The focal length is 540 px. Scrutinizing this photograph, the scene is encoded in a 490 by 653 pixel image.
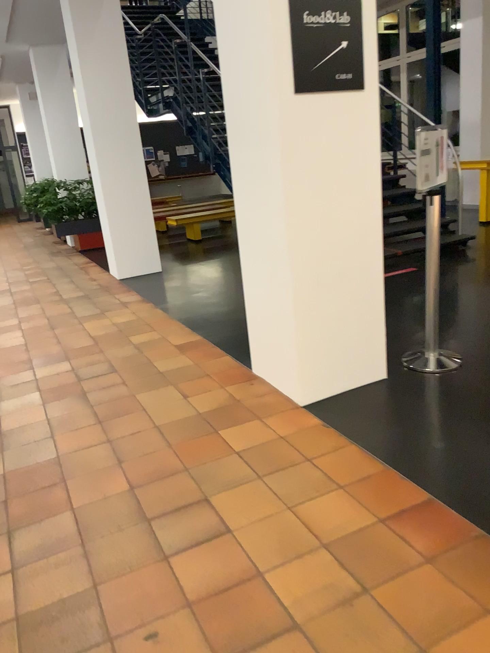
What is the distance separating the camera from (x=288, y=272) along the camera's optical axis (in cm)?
273

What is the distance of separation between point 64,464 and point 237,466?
0.86m

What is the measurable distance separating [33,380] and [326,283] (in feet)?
7.10

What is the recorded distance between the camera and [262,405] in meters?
3.01

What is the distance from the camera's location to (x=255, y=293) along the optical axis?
125 inches

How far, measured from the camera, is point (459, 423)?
8.50ft

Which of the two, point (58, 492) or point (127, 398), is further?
point (127, 398)

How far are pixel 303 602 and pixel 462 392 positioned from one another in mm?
1634

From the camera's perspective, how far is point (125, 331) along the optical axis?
4.56 metres

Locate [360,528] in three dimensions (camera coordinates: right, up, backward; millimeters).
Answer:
(421, -758, -1961)

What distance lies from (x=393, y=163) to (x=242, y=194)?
0.82m

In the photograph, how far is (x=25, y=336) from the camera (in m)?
4.66

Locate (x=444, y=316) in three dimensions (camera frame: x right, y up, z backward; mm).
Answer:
(1458, 22, -3936)

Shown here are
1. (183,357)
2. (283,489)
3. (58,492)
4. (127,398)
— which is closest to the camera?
(283,489)

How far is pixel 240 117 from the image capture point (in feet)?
9.02

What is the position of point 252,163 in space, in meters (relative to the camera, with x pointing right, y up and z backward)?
(0.05, 0.81, -2.82)

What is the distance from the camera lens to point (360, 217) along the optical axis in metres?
2.85

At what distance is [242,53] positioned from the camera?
2.62 m

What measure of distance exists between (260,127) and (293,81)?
0.27 m

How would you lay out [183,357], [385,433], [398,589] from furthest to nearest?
[183,357] → [385,433] → [398,589]

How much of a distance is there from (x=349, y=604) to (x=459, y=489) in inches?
29.0

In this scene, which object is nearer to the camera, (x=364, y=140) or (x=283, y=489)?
(x=283, y=489)

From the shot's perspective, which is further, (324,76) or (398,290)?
(398,290)
